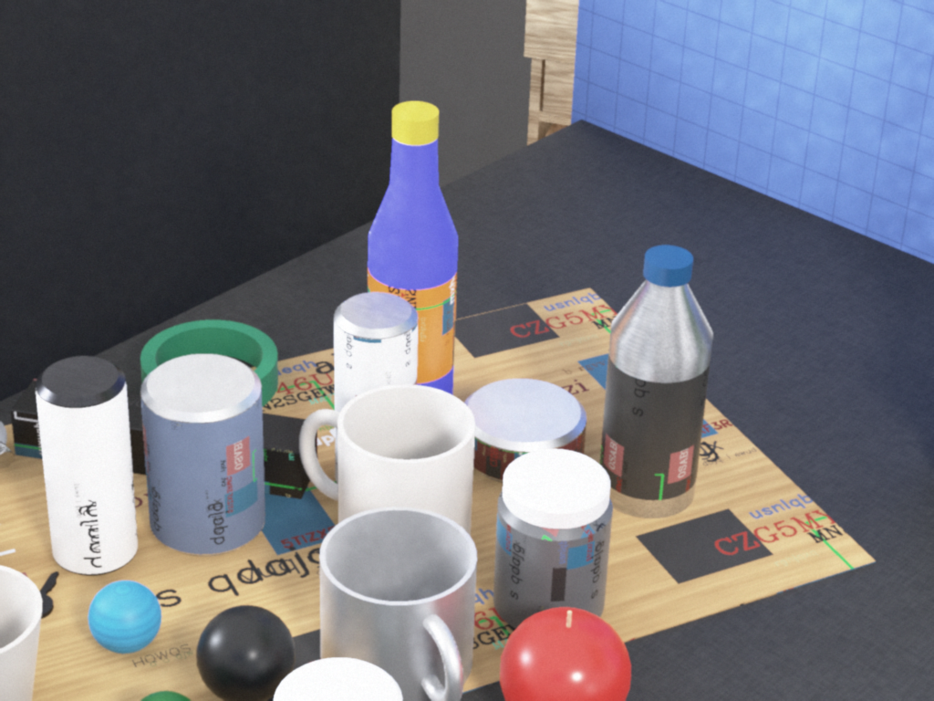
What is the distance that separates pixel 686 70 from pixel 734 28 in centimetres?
6.9

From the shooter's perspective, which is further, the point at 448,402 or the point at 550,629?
the point at 448,402

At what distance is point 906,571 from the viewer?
127.1 cm

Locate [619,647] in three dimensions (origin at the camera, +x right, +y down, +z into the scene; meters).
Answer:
(0.086, 0.166, 1.115)

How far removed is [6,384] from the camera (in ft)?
5.721

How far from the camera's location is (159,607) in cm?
117.4

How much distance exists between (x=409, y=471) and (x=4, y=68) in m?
0.614

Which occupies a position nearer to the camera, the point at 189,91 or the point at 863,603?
the point at 863,603

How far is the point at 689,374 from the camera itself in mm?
1252

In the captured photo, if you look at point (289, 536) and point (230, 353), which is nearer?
point (289, 536)

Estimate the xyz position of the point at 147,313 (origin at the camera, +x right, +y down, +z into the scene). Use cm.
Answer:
(-29.6, -3.4, 184.3)

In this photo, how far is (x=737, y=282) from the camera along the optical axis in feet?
5.158

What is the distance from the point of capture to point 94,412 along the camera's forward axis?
1172mm

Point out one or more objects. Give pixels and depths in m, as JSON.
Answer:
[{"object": "jar", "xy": [552, 536], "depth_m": 1.158}, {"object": "bottle", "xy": [657, 391], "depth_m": 1.254}]

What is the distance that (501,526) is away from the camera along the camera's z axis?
1.179 metres

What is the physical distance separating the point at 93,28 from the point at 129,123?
0.103 metres

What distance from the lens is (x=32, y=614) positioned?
1113mm

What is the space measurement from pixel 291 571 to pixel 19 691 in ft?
0.688
